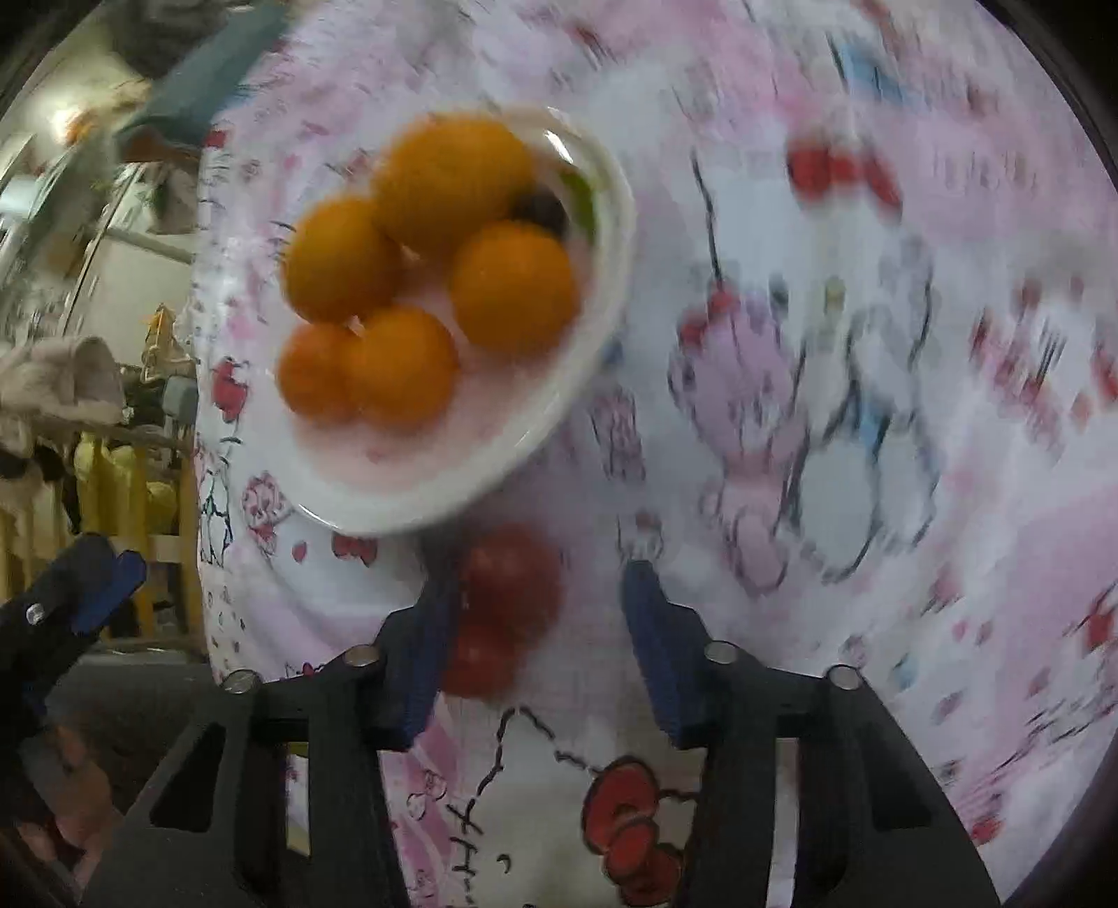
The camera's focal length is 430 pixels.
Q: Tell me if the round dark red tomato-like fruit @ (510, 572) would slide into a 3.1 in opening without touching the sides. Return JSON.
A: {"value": true}
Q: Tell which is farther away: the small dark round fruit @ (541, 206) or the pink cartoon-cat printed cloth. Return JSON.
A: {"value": "small dark round fruit"}
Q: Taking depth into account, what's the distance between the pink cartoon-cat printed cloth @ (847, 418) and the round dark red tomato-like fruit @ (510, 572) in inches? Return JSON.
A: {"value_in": 4.0}
